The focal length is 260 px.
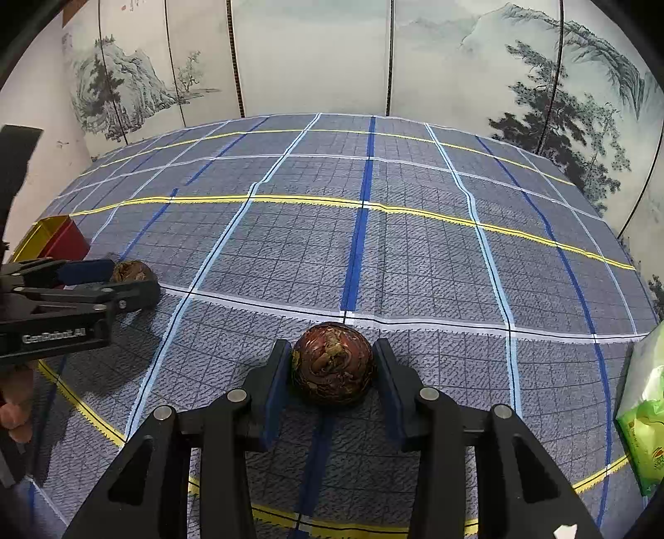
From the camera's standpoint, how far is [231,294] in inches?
5.99

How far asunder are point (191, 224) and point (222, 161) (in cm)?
14.0

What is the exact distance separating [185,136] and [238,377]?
0.541 metres

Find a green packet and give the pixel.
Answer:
(640, 419)

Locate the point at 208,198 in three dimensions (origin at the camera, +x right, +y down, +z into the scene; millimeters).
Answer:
(-124, -84, 229)

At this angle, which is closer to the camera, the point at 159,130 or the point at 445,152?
the point at 445,152

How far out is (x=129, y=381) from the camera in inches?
4.37

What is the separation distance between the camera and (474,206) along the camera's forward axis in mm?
214

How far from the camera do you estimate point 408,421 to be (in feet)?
0.220

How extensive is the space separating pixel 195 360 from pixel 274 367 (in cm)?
6.3

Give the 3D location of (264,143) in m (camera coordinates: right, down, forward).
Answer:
(-0.097, -0.202, 0.324)

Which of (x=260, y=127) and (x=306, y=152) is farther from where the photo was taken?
(x=260, y=127)

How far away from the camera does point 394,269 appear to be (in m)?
0.164

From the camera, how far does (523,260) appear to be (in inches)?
6.60

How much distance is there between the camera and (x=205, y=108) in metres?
0.777

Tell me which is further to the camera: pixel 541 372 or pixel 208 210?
pixel 208 210

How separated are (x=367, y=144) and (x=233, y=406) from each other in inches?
13.34

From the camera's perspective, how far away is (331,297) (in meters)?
0.150
